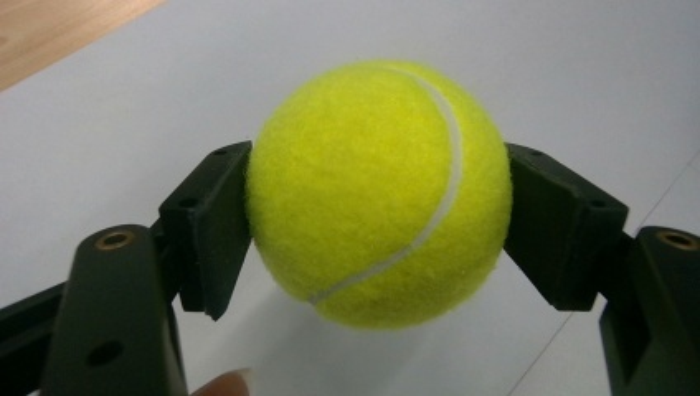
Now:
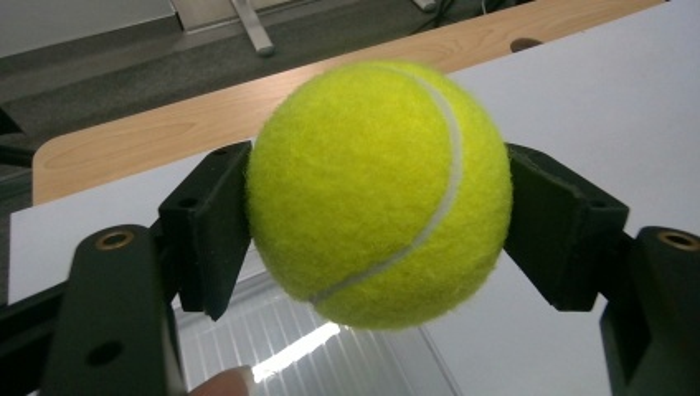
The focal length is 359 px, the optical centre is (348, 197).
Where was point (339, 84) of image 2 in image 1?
moved
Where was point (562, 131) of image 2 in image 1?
[374, 47]
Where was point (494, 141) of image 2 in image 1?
on the gripper
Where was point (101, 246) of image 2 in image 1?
on the gripper
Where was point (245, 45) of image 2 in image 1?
out of view
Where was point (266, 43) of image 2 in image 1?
out of view
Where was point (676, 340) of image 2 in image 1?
on the gripper
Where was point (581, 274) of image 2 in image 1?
on the gripper
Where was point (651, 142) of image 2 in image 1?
[493, 38]
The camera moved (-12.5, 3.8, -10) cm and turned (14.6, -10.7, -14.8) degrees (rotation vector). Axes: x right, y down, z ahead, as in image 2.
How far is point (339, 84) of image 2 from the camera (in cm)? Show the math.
Same point in image 1: it moved, so can't triangulate
Depth by eye ≈ 8.7 cm
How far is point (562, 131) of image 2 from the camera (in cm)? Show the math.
Same point in image 1: (374, 47)
Lens distortion: small
Without the rotation = (374, 47) rotated by (-14.6, 10.7, 14.8) degrees = (464, 161)
Disparity in x = 464 - 562 = -98 px
Pixels from centre = 464 - 348 = 116 px
Depth = (focal length · move right - pixels from centre · move ahead) / disparity = (359 · (-12.5) - 116 · (-10)) / (-98) = (-4487.5 - (-1160)) / (-98) = -3327.5 / (-98) = 34.0 cm
